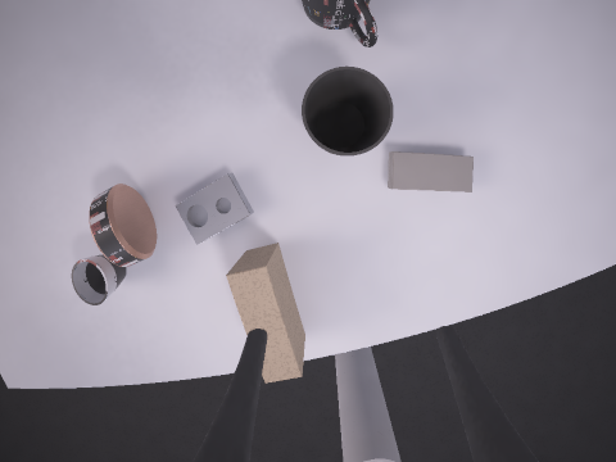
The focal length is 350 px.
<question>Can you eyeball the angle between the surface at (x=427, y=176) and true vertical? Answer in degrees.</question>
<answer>About 90°</answer>
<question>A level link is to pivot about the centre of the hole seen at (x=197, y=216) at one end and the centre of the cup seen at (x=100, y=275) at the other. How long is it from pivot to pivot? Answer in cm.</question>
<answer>About 14.6 cm</answer>
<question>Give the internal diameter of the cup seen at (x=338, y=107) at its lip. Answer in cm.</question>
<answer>About 6.5 cm</answer>
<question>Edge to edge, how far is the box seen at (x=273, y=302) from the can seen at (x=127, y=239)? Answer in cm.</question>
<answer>About 9.8 cm</answer>
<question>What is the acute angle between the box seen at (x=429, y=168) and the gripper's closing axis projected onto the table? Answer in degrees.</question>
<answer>About 1°</answer>
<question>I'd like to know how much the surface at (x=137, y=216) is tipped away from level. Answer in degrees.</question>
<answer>About 90°</answer>
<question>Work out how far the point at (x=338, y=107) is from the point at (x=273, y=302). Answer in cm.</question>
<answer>About 20.6 cm</answer>
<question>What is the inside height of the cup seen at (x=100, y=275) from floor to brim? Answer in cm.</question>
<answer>About 5.2 cm</answer>
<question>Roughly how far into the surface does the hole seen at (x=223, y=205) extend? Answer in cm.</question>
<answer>About 1.0 cm</answer>
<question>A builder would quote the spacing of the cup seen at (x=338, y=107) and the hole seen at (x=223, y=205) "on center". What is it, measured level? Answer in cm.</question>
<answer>About 14.8 cm</answer>
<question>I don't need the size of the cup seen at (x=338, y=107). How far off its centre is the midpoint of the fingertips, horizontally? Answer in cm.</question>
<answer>About 10.1 cm</answer>
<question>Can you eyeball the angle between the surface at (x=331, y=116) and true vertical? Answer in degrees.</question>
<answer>About 90°</answer>
